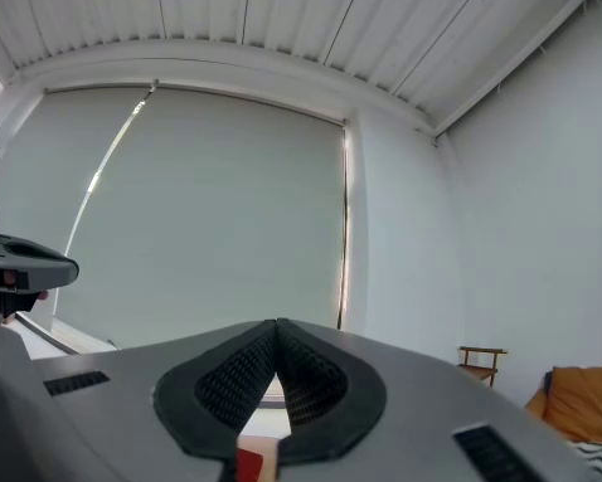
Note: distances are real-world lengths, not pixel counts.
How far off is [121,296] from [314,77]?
1989 millimetres

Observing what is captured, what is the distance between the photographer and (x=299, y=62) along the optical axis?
1186 mm

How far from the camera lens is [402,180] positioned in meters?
1.30

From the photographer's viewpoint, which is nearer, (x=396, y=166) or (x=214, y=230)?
(x=214, y=230)

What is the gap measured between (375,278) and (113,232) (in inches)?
59.04

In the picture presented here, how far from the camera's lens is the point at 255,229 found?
1.07 m

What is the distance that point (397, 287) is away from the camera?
3.471ft

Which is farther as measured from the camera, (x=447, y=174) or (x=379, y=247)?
(x=447, y=174)

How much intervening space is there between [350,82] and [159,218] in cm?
178.9

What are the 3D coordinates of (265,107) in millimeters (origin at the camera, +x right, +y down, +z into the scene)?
(-271, -1083, 1316)

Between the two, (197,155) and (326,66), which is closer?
(197,155)

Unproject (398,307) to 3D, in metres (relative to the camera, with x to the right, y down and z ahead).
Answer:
(0.562, 0.385, 1.032)

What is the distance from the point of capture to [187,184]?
3.251 ft

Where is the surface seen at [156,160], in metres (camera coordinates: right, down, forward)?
(-0.916, -0.509, 0.951)

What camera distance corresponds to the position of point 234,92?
1.23 m

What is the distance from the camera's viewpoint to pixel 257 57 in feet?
3.53

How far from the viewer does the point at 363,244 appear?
3.613 ft

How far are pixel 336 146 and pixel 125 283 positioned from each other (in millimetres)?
1731

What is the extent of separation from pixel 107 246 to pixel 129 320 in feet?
1.43

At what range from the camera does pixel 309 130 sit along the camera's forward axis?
139.6cm

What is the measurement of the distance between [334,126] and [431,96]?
1076mm
